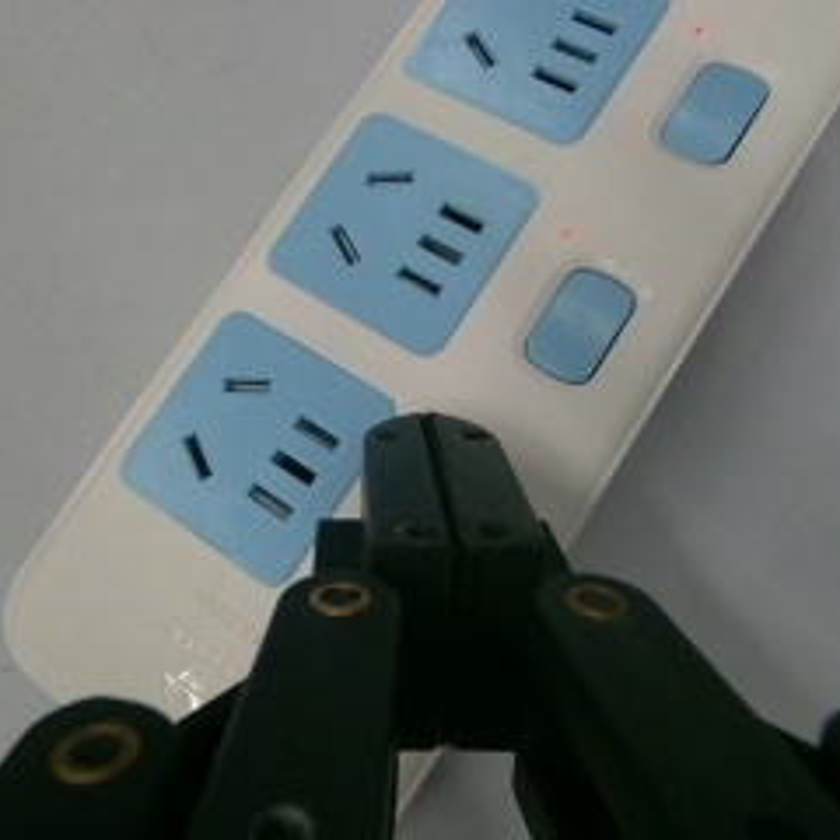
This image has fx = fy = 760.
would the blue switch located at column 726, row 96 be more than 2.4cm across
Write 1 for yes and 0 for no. 0
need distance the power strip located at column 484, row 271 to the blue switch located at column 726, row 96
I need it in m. 0.048m
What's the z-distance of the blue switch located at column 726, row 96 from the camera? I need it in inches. 4.7in
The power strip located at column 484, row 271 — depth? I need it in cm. 12.0cm
